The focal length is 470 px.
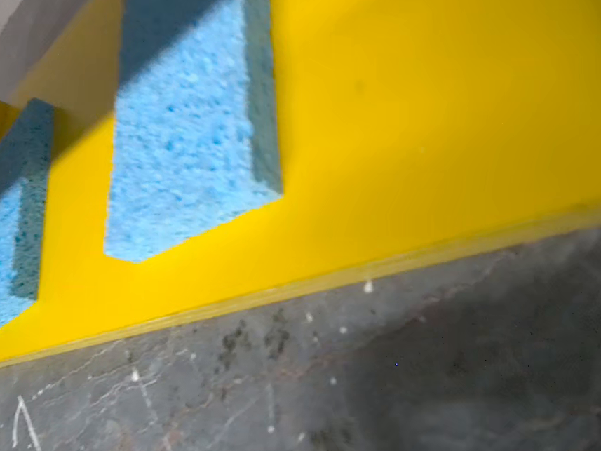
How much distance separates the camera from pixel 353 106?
0.128 metres

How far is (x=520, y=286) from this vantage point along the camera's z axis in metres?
0.105

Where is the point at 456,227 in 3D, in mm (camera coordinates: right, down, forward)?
(31, 1, 103)

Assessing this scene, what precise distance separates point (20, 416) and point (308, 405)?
0.196 meters

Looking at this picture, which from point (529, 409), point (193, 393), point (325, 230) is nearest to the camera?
point (529, 409)

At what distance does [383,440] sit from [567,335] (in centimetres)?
4.5

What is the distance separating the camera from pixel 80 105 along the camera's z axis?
249 mm

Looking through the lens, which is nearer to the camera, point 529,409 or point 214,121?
point 529,409

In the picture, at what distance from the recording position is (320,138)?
132mm

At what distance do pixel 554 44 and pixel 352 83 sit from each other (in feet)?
0.151

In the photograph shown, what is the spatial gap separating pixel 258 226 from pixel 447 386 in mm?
64

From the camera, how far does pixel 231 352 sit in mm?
151

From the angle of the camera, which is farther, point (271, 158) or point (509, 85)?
point (271, 158)

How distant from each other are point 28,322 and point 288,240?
176 millimetres

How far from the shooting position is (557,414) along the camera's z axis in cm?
9.5

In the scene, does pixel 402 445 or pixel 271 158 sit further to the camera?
pixel 271 158

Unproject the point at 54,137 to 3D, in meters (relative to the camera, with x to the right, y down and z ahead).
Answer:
(-0.147, -0.049, 0.263)

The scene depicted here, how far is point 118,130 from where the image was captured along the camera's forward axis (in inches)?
7.09

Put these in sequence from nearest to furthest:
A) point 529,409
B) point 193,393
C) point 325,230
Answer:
point 529,409 < point 325,230 < point 193,393

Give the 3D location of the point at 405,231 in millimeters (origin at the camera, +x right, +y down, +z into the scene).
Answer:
(22, 1, 110)

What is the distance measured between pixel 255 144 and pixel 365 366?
6.2cm

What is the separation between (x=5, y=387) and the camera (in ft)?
0.850

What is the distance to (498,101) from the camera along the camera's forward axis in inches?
4.12
